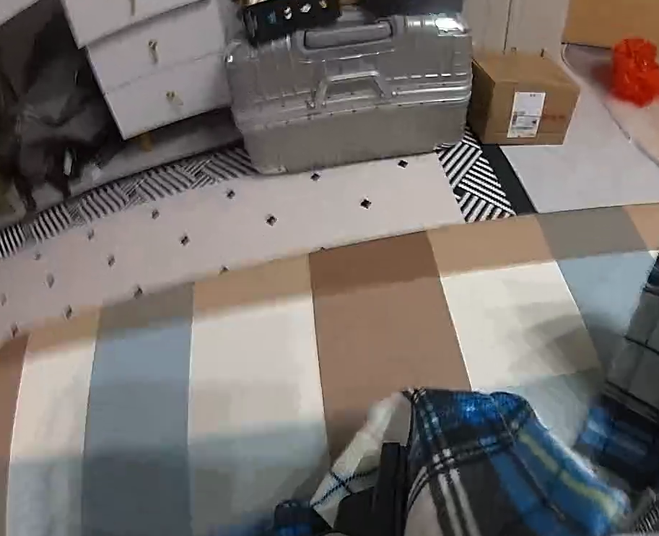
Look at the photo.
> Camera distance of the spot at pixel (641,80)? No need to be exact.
Approx. 1.11 metres
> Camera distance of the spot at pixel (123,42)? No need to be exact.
Approx. 1.00 metres
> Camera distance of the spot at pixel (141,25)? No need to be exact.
Approx. 0.97 metres
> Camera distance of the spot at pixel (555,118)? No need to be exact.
Approx. 1.01 metres
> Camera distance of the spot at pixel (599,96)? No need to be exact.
Approx. 1.16 metres
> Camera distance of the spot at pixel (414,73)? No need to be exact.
Approx. 0.90 metres
